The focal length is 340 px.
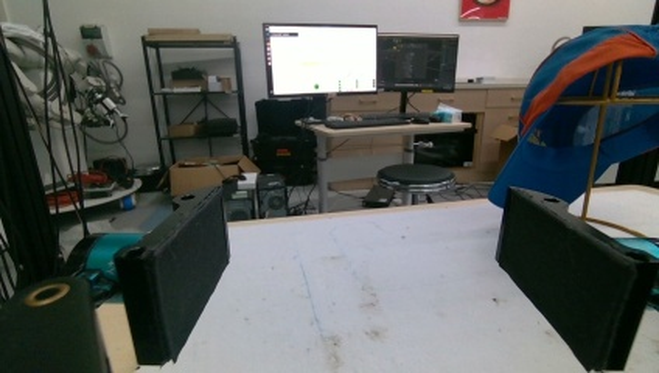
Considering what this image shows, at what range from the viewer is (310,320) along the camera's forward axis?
0.286 metres

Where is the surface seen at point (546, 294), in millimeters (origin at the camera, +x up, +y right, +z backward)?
(-26, 52, -80)

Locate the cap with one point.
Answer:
[591,109]

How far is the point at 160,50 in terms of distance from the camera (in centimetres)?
295.1

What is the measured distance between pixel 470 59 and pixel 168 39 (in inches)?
106.32

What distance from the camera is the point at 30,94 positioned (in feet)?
6.463

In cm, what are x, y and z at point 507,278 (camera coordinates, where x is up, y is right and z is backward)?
(-9.5, 18.3, -34.1)

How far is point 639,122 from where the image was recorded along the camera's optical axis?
1.304 feet

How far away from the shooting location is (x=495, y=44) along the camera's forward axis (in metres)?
3.220

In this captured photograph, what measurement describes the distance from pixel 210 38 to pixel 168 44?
351 millimetres

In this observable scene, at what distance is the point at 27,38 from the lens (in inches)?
82.64

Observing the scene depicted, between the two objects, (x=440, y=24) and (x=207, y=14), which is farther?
(x=440, y=24)

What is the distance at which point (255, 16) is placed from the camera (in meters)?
2.921

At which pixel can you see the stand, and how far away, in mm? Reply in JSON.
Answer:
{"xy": [596, 159], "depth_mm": 404}

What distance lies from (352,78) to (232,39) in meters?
1.385

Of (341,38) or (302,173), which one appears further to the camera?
(302,173)

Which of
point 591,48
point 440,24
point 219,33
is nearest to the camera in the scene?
point 591,48

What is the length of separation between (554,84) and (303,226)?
13.57 inches

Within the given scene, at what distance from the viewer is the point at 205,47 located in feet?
9.670
